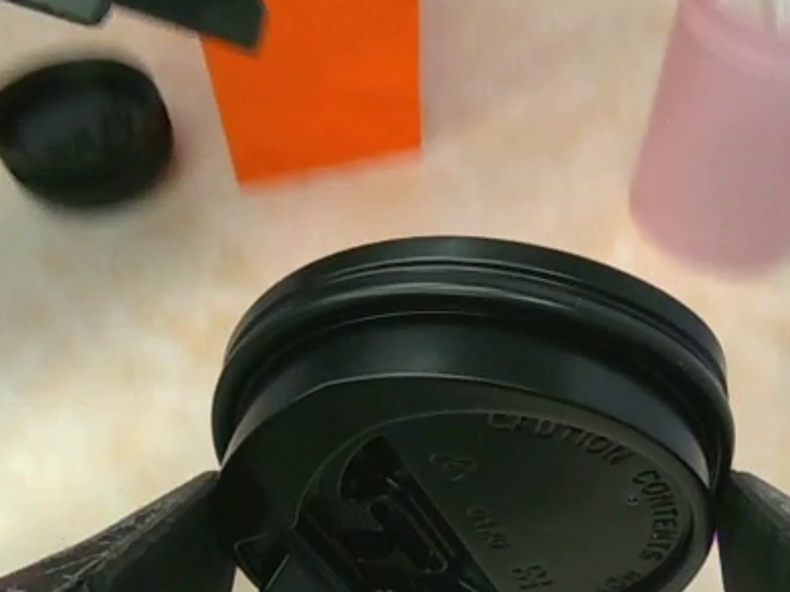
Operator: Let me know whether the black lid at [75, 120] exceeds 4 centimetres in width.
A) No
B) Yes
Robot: B)
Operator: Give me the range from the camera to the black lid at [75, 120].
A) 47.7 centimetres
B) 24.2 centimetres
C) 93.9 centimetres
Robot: A)
